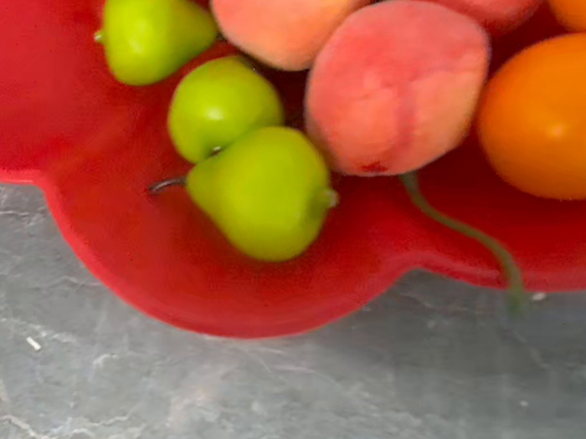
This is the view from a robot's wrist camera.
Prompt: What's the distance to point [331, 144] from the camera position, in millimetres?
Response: 147mm

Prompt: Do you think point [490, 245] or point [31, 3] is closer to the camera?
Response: Point [490, 245]

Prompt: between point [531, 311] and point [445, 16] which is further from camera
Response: Point [531, 311]

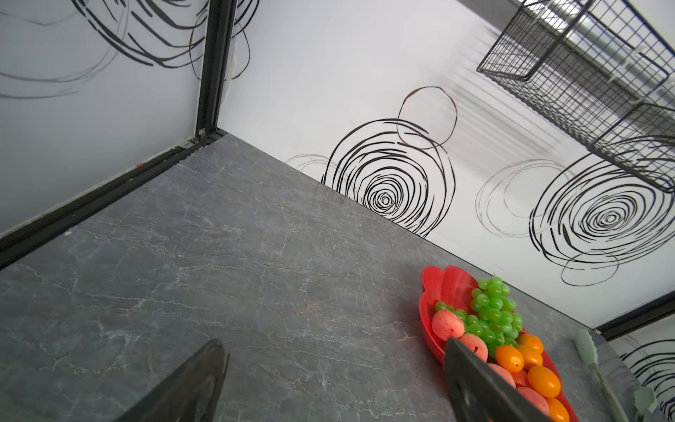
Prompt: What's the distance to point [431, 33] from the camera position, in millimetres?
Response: 422mm

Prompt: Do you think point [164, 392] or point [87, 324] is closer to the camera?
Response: Point [164, 392]

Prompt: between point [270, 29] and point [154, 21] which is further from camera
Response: Point [270, 29]

